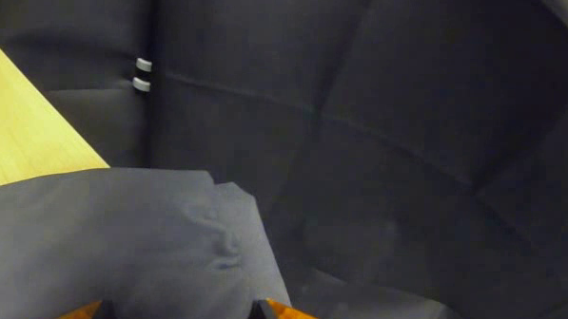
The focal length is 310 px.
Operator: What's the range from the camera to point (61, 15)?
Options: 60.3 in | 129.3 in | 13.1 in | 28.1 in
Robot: 13.1 in
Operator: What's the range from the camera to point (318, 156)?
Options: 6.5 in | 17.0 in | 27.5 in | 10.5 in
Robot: 17.0 in
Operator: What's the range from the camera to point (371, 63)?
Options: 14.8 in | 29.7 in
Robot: 14.8 in
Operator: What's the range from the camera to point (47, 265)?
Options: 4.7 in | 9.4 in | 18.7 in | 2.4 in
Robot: 4.7 in
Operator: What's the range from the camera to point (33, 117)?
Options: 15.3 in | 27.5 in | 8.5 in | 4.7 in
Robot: 8.5 in
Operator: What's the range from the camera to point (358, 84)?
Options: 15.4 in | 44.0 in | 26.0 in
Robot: 15.4 in
